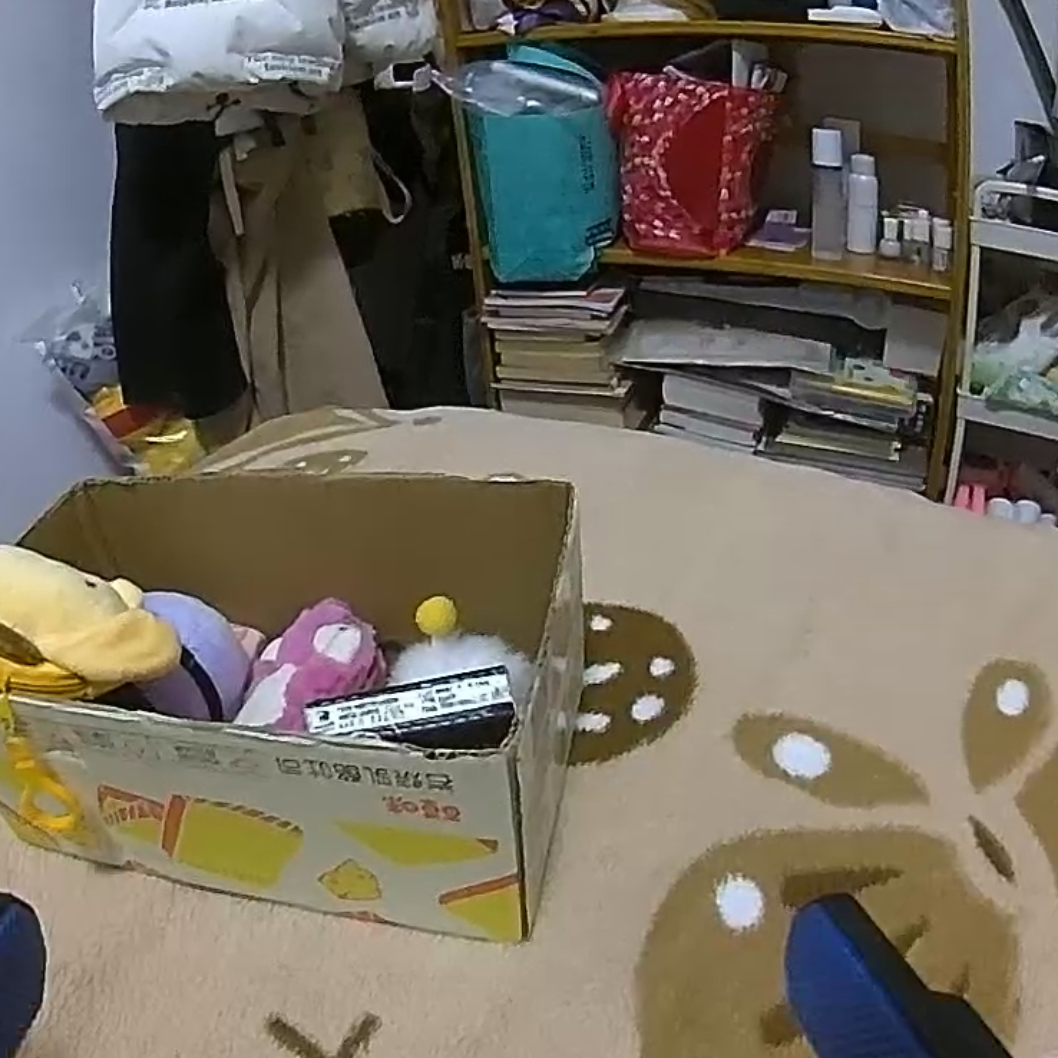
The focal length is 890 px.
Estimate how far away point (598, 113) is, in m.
0.989
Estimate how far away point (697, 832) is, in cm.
34.2
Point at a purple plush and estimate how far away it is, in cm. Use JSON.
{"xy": [207, 635], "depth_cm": 37.8}
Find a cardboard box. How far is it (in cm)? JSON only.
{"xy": [359, 830], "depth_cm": 29.0}
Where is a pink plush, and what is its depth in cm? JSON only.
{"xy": [327, 655], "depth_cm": 37.1}
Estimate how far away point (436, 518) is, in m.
0.373
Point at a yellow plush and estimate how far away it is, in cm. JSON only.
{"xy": [7, 604], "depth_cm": 30.4}
